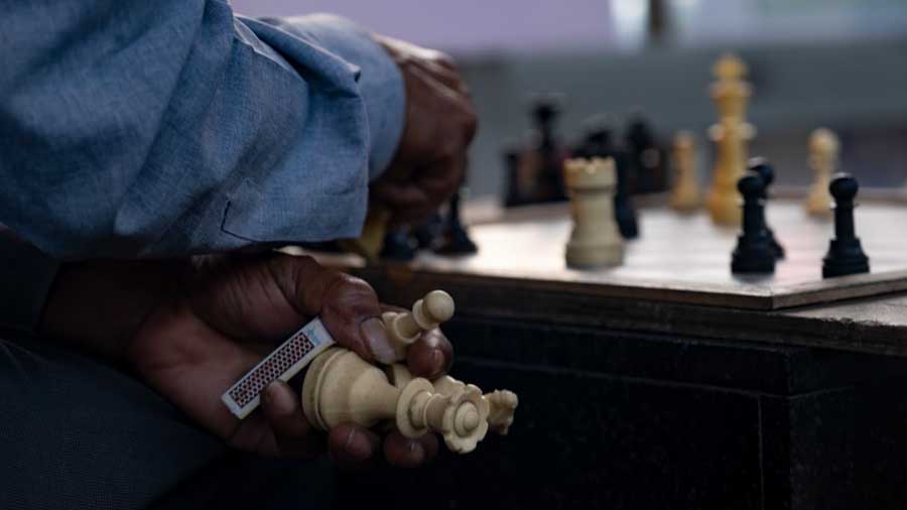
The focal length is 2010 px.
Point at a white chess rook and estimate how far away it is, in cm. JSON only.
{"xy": [593, 214], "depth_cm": 93.7}
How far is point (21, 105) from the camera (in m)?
0.701
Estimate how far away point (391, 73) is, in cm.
90.3
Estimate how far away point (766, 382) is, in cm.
77.8
